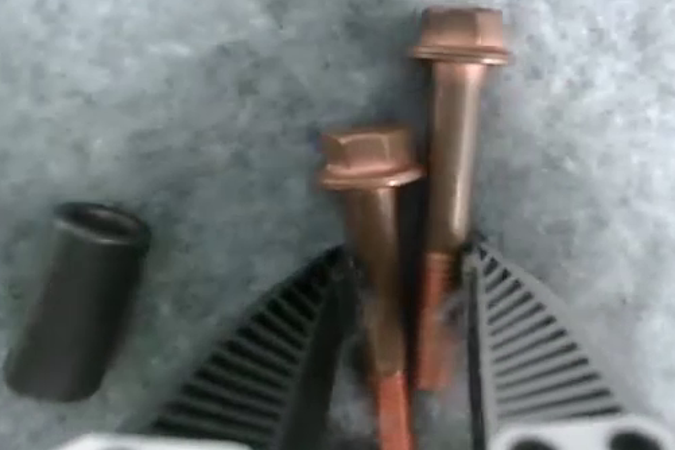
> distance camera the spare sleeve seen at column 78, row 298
Approx. 10.8 cm.
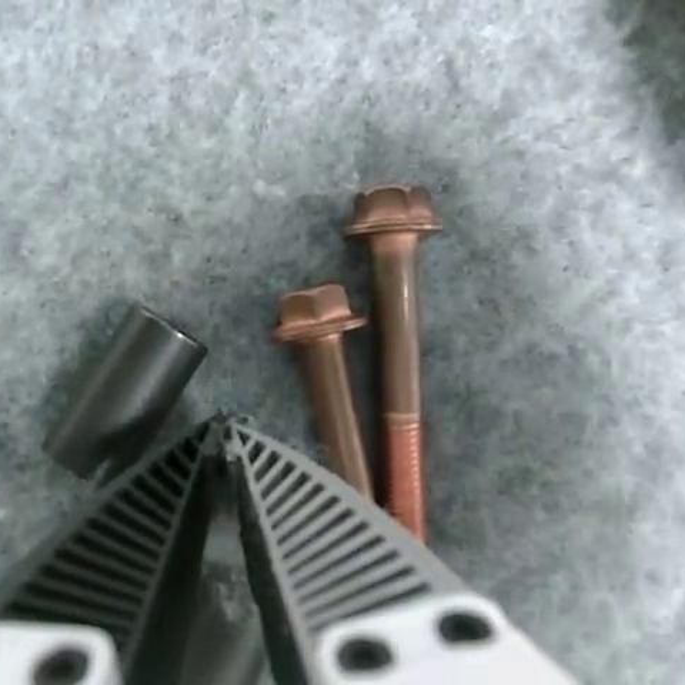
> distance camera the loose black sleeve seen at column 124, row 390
Approx. 12.1 cm.
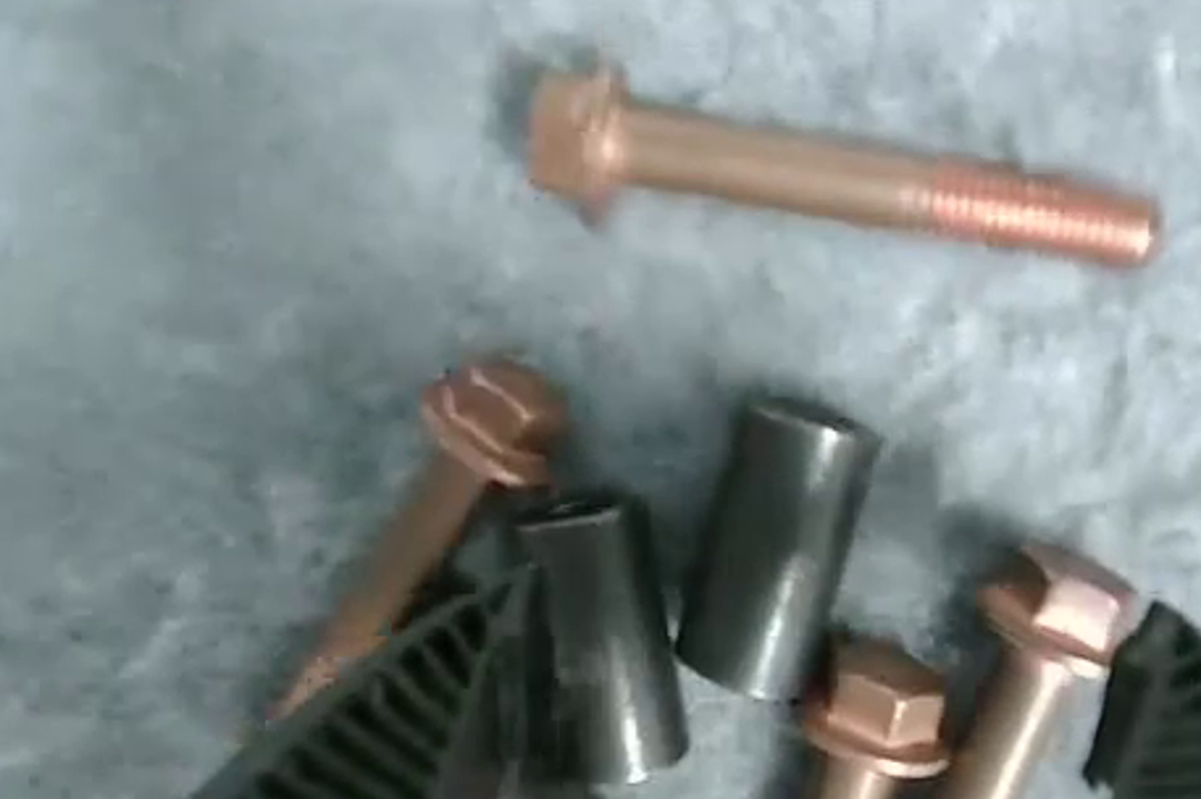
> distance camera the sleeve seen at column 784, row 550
Approx. 13.9 cm.
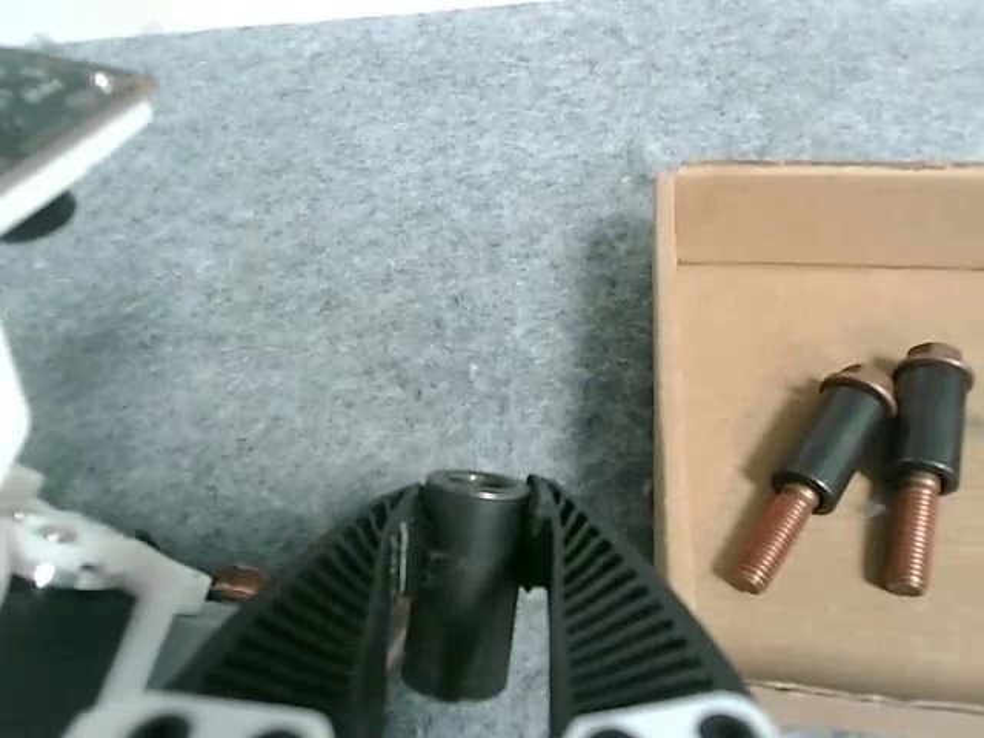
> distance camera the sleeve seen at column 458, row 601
Approx. 11.8 cm.
